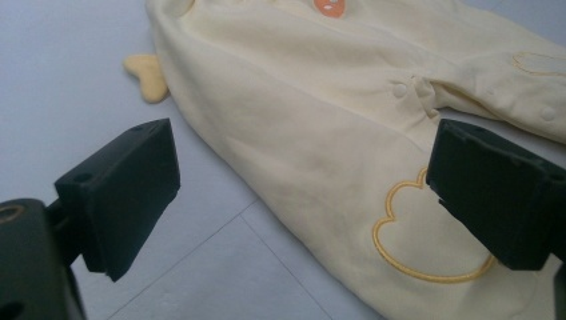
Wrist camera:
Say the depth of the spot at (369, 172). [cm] 16 cm.
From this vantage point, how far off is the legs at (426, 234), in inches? 6 in.
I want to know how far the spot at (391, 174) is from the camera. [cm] 16 cm.
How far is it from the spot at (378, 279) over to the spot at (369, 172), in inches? 2 in.
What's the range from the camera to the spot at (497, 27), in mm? 285 mm.
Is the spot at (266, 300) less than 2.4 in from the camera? No.
